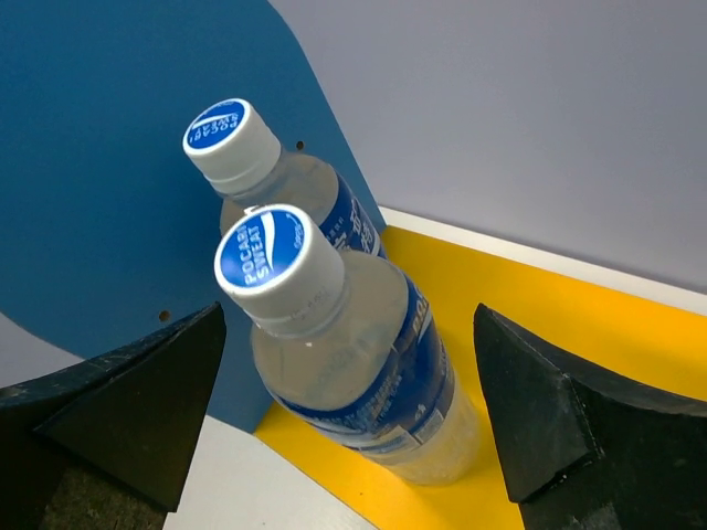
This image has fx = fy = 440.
1. Compute the depth of pixel (129,247) in camera coordinates. Answer in cm.
20.1
2. From where the camera is, is pixel (571,88) the more distant one compared to pixel (352,500)? Yes or no?
yes
3. Length of the straight line joining pixel (122,292) and pixel (624,35) in cm?
38.7
4. Judging from the image, how far is pixel (352,500) from pixel (571,88) in cm?
38.0
